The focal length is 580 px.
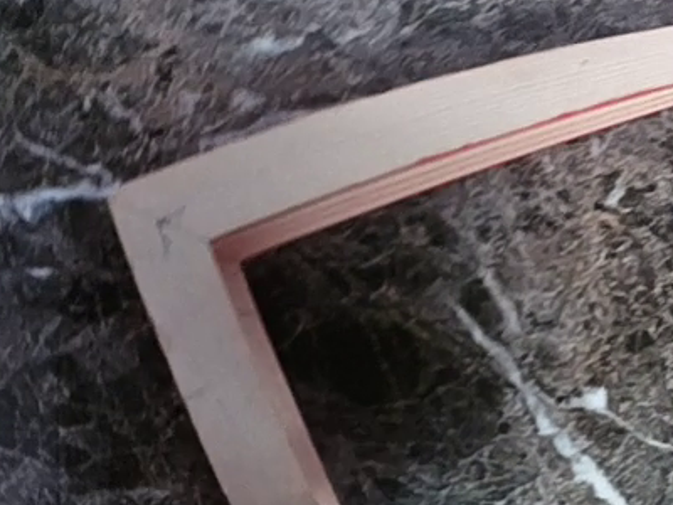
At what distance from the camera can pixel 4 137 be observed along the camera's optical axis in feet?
0.381

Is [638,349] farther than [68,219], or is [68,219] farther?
[638,349]

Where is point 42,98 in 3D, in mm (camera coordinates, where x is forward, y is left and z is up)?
(119, 67, 36)

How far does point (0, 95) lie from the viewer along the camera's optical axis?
0.383ft

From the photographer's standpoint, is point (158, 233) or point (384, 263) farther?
point (384, 263)

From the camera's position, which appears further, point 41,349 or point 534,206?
point 534,206

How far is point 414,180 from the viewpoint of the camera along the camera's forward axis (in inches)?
4.88

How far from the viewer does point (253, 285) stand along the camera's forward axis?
0.124 metres

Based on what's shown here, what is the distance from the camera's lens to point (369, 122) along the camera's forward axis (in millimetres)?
111

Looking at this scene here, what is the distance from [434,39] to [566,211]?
2.14 inches

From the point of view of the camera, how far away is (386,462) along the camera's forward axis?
0.412 ft

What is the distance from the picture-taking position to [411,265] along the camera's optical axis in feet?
0.428

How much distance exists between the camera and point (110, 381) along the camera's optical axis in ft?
0.382

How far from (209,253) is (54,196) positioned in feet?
0.144

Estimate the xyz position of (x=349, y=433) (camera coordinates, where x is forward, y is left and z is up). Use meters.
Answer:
(0.125, -0.003, -0.040)

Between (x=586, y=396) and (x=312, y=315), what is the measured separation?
7.4 centimetres

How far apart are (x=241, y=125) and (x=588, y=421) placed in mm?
113

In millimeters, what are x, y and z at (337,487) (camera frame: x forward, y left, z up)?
(123, 0, -53)

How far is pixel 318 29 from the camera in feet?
0.432

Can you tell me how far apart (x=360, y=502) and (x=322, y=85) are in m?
0.096

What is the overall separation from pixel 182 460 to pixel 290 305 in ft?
0.137
